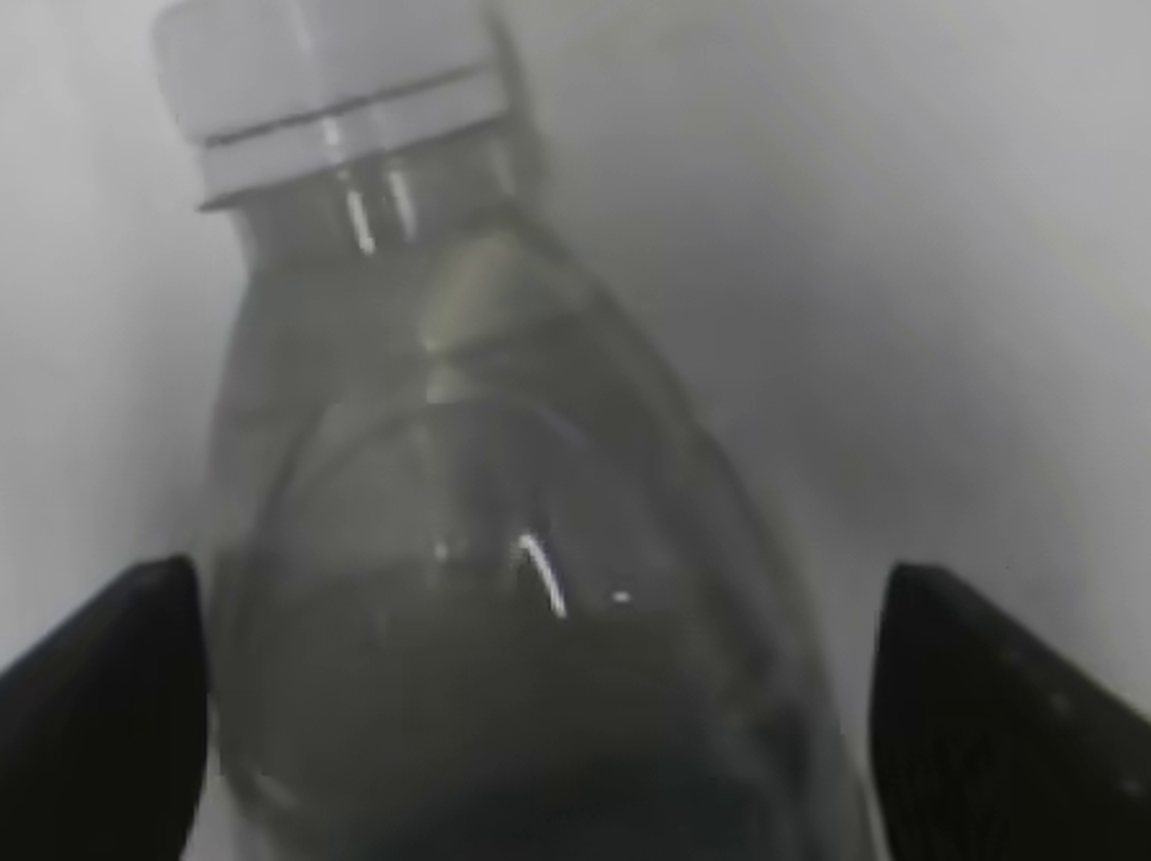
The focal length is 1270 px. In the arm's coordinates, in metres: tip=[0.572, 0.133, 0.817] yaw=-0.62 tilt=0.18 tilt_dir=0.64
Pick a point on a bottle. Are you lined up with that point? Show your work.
Bottle: at (528, 743)
Spot straight below the gripper: (530, 634)
Gap right in the image ≈ 0.000 m
Gap up in the image ≈ -0.011 m
Image right, in the arm's axes = (cos(yaw), sin(yaw)) = (cos(-0.62), sin(-0.62)) = (0.814, -0.581)
Image up, in the arm's axes = (-sin(yaw), cos(yaw)) = (0.581, 0.814)
Move = gap right × image right + gap up × image up = 0.000 × (0.814, -0.581) + (-0.011) × (0.581, 0.814) = (-0.006, -0.009) m
New position = tip + move = (0.572, 0.133) + (-0.006, -0.009) = (0.566, 0.124) m
Distance to move = √((-0.006)² + (-0.009)²) = 0.011 m
Lined up (within 0.02 m)? 0.011 < 0.02, so yes
